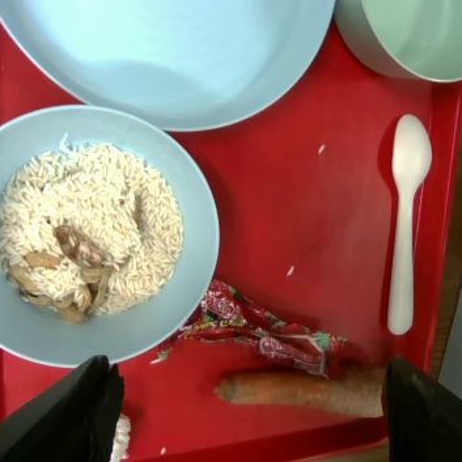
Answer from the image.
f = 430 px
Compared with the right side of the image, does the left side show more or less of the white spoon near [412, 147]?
less
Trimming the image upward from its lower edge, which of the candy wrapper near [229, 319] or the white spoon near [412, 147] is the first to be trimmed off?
the candy wrapper
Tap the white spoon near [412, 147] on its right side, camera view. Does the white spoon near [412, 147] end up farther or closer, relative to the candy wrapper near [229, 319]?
closer
